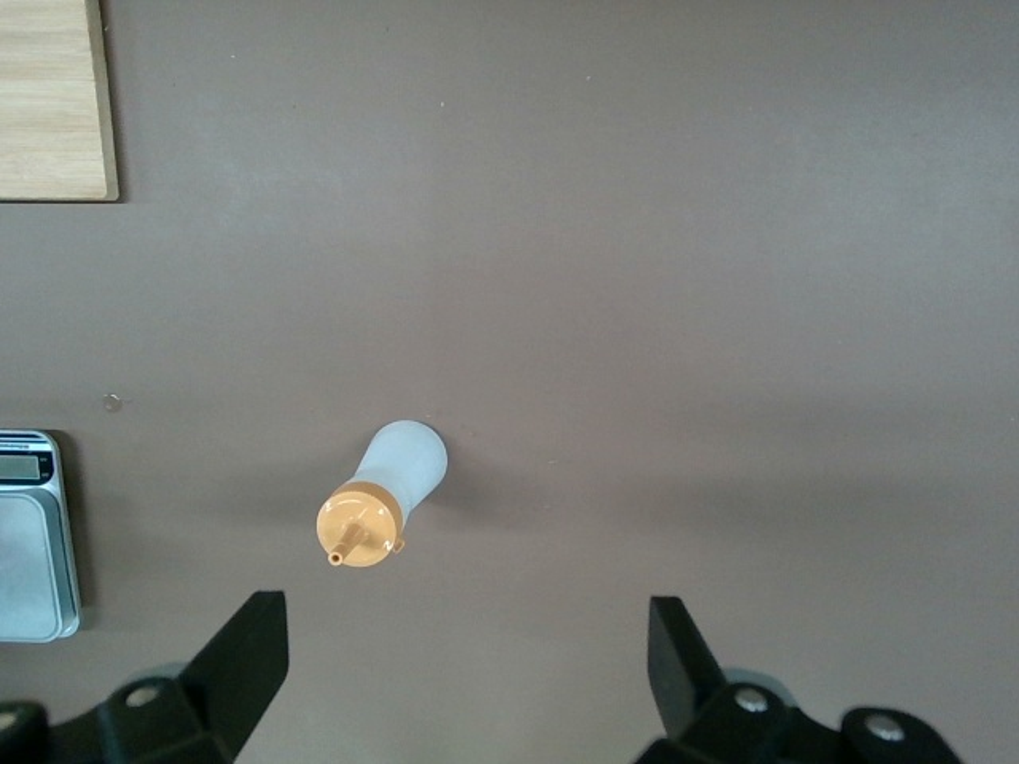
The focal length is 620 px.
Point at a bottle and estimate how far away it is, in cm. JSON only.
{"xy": [362, 521], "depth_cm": 39.3}
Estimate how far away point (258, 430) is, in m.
0.555
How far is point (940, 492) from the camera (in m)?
0.535
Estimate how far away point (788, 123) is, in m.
0.484
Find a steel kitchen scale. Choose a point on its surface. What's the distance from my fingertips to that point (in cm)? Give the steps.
Where the fingertips would meet: at (472, 608), depth: about 16.4 cm
Steel kitchen scale: at (40, 605), depth: about 55.9 cm
Forward = object depth - fingertip depth = 55.9 - 16.4 = 39.5 cm
Right of the fingertips: about -42.2 cm
Down from the fingertips: about 14.3 cm
Straight-line distance = sqrt(forward^2 + right^2 + down^2) = sqrt(39.5^2 + (-42.2)^2 + 14.3^2) = 59.5 cm
